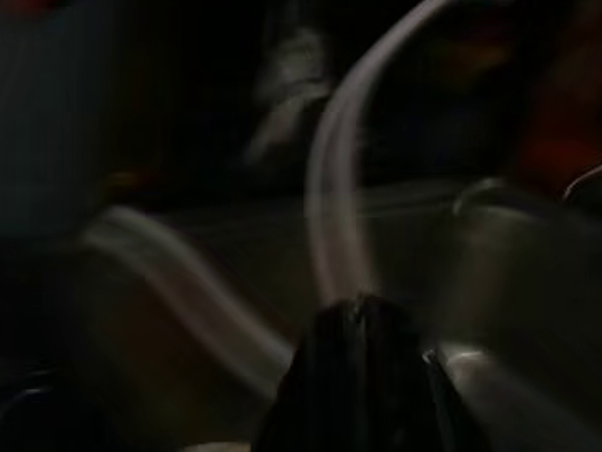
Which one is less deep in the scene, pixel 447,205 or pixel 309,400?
Pixel 309,400 is closer.
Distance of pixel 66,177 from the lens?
15.9 inches from the camera.
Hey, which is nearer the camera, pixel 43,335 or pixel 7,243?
Pixel 43,335, by the look of it.
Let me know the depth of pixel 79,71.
Maybe 14.9 inches.
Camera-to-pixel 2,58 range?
Depth: 14.0 inches.
